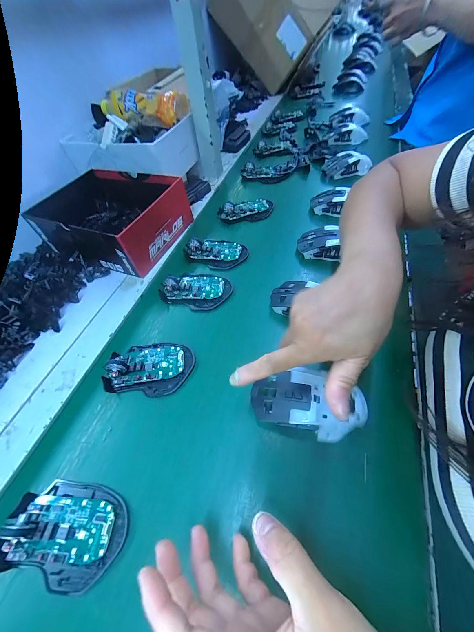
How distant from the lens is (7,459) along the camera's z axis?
277 millimetres

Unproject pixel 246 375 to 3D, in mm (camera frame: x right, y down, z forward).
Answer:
(8, 52, 214)

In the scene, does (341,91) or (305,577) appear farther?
(341,91)

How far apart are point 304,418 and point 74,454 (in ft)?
0.850

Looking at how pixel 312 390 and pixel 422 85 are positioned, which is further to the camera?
pixel 422 85

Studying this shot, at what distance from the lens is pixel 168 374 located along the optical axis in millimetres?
312

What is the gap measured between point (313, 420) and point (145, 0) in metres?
0.753

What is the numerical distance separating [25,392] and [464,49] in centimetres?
92.7

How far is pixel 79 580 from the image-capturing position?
0.694 feet

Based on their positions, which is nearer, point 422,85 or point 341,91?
point 422,85

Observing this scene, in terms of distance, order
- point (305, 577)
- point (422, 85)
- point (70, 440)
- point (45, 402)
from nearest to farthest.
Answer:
point (305, 577) → point (70, 440) → point (45, 402) → point (422, 85)

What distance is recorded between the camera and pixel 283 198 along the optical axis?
533 mm

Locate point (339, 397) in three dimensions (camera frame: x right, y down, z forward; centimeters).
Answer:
(7.6, 6.0, 17.8)

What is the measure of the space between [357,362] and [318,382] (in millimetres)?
69

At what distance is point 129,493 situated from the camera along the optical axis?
24.8cm

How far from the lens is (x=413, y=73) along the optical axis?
1240 millimetres

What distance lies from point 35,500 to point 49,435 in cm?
6.5

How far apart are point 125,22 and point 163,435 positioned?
808 millimetres

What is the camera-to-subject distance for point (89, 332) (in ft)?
1.235

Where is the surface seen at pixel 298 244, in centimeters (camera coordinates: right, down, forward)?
(10.6, -12.2, 41.4)

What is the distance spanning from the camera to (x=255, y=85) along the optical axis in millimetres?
1025

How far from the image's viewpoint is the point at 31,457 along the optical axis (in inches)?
10.90

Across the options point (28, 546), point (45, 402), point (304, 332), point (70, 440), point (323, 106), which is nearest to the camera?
point (304, 332)
